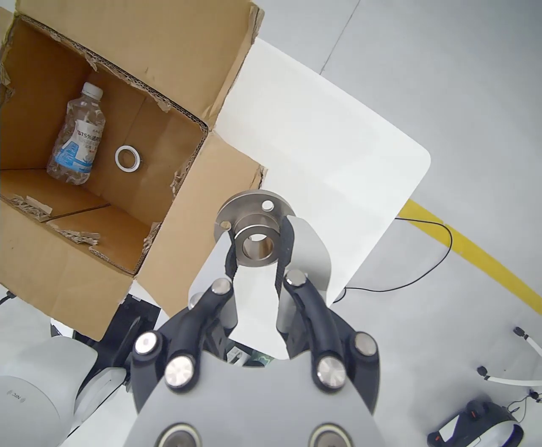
Q: Let me know the depth of pixel (210, 133). Measure in centimeters. Just the number.
A: 23.9
Q: Compute the depth of pixel (318, 304) in camera coordinates. Measure in centimeters. Just the number.
A: 7.6
Q: Pixel (357, 31) vs pixel (356, 311): is the first one nearer the camera? Yes or no?
A: yes
Q: Which is further into the scene, pixel (441, 312) or pixel (232, 250)?
A: pixel (441, 312)
Q: From this vantage point, how far off is pixel (351, 232), in centimeters? Just the number.
A: 43.7
